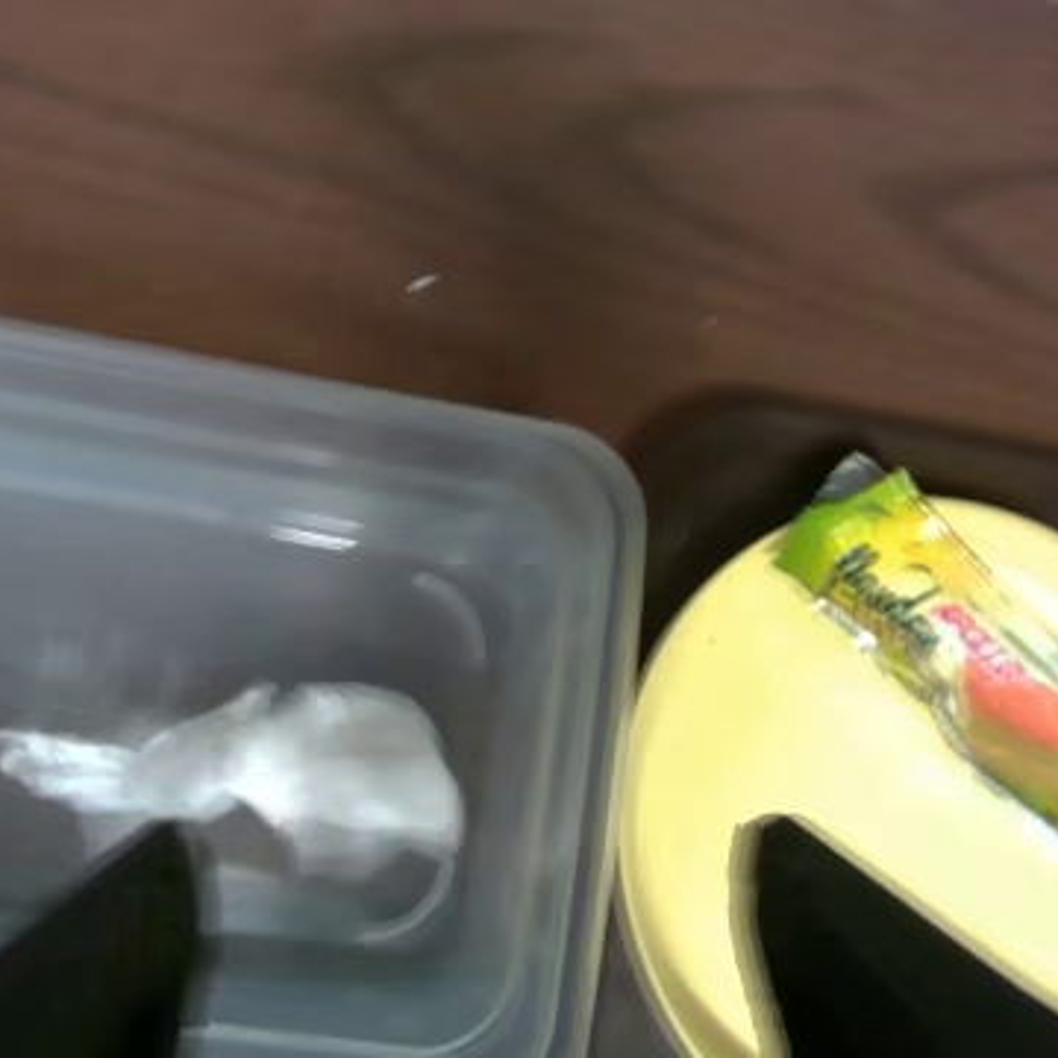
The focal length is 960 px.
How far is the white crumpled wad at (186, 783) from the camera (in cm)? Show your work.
Actual size ≈ 11.9 cm
Endpoints: (19, 783), (456, 783)
Size in pixels = 456 − 19 = 437 px
Distance = focal length × actual size ÷ size in pixels = 960 × 11.9 ÷ 437 = 26.1 cm
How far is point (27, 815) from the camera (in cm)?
25.6
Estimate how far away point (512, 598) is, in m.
0.279
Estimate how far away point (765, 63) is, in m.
0.332
